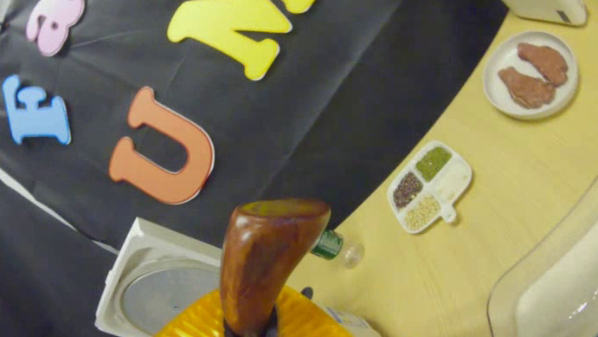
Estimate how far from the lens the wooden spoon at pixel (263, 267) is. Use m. 0.082 meters
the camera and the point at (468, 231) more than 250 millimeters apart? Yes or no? Yes
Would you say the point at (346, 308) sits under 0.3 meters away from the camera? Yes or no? No
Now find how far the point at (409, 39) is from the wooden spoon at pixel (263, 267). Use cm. 66.8 centimeters
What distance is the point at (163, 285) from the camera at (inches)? 11.4 inches
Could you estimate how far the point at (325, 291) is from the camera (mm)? 573 millimeters
